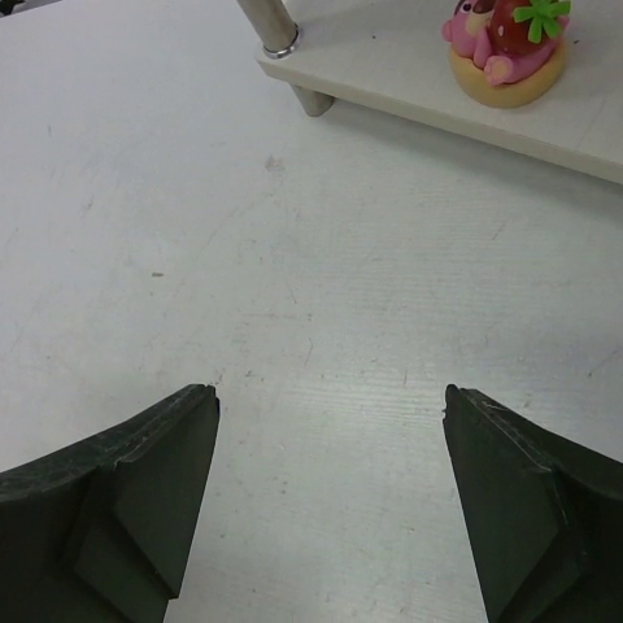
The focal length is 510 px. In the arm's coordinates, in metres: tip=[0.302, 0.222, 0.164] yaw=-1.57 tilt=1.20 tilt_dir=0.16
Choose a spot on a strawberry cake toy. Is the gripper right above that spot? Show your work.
Strawberry cake toy: at (506, 42)
Going straight down, the gripper lands at: (434, 422)
Offset right in the image ≈ 0.063 m
Offset up in the image ≈ 0.160 m
Image right, in the arm's axes = (cos(yaw), sin(yaw)) = (cos(-1.57), sin(-1.57)) = (0.001, -1.000)
Image up, in the arm's axes = (-sin(yaw), cos(yaw)) = (1.000, 0.001)
Move = offset right · image right + offset up · image up = 0.063 · (0.001, -1.000) + 0.160 · (1.000, 0.001) = (0.160, -0.063) m
Target = tip + move = (0.302, 0.222) + (0.160, -0.063) = (0.462, 0.159) m
Distance to move = √(0.160² + (-0.063)²) = 0.172 m
Lined up (within 0.02 m)? 0.172 ≥ 0.02, so no
